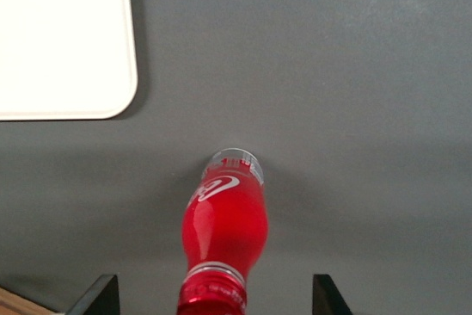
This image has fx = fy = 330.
In the eye-in-hand camera, the up/down gap between the gripper's aim and the coke bottle is 1.6 cm up.
For the fingers to line up with the coke bottle, the hand should shift 0.5 cm right.
